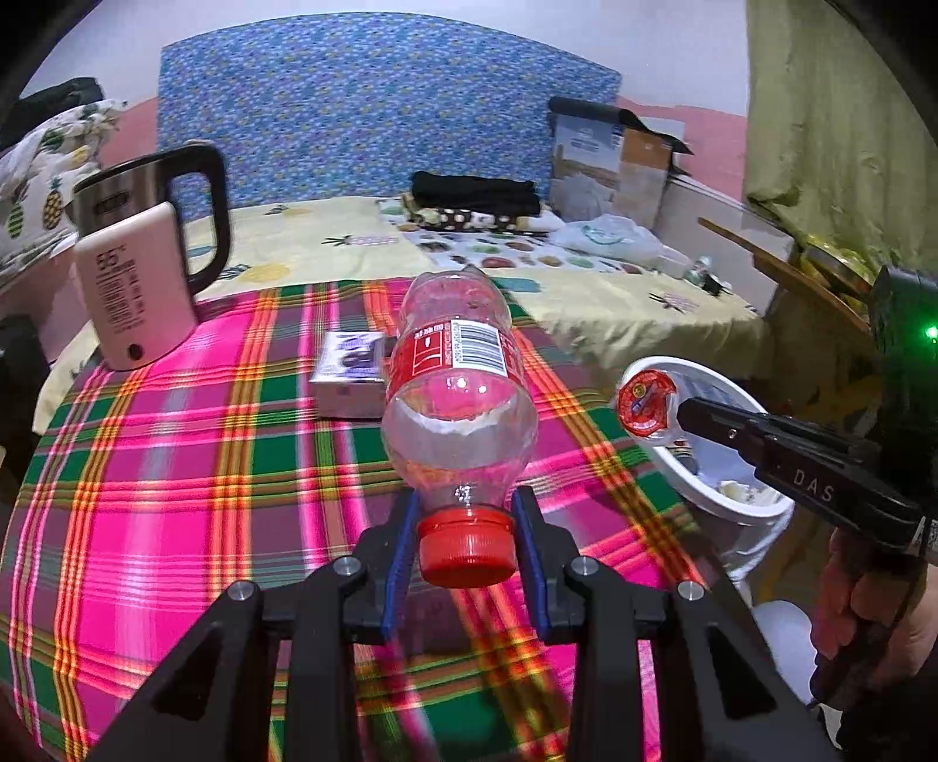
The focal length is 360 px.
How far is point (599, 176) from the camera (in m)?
1.074
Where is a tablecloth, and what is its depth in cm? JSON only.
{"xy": [176, 469], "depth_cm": 19.9}
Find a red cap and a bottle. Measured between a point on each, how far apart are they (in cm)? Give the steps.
Red cap: at (467, 546), depth: about 9.5 cm
Bottle: at (460, 405), depth: about 11.5 cm
Difference in the image plane: about 3.9 cm
Depth difference = 11.5 - 9.5 = 2.0 cm
Straight-line distance = sqrt(difference in the image plane^2 + depth difference^2) = sqrt(3.9^2 + 2.0^2) = 4.4 cm
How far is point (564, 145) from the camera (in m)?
1.155
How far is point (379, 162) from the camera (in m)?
1.125
